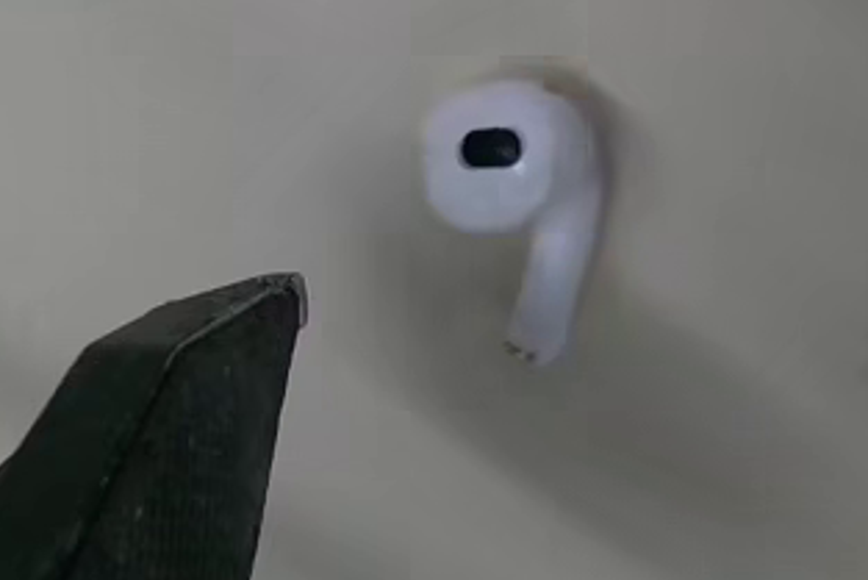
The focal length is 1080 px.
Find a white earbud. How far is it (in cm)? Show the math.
Location: (511, 159)
Edges: (470, 89), (579, 292)
Size in pixels = √((579 − 470)² + (292 − 89)²) = 230 px
Real size ≈ 2.7 cm
Depth = focal length × real size / size in pixels = 1080 × 2.7 / 230 = 12.7 cm
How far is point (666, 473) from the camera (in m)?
0.138
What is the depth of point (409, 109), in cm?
12.3
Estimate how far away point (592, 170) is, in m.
0.125
